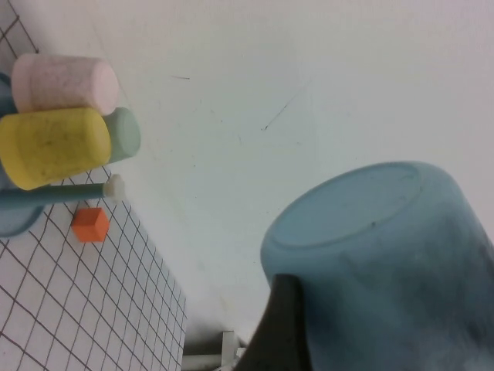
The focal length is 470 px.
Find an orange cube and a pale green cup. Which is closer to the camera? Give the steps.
Orange cube: pixel (91, 224), depth ≈ 71.1 cm
Pale green cup: pixel (124, 135), depth ≈ 57.0 cm
Depths: 57.0 < 71.1
Closer to the camera: pale green cup
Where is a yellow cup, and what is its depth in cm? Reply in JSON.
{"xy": [50, 148], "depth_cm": 47.9}
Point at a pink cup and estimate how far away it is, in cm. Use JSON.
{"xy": [65, 81], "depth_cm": 51.6}
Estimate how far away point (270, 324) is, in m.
0.089
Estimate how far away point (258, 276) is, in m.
1.052
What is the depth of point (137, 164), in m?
0.847
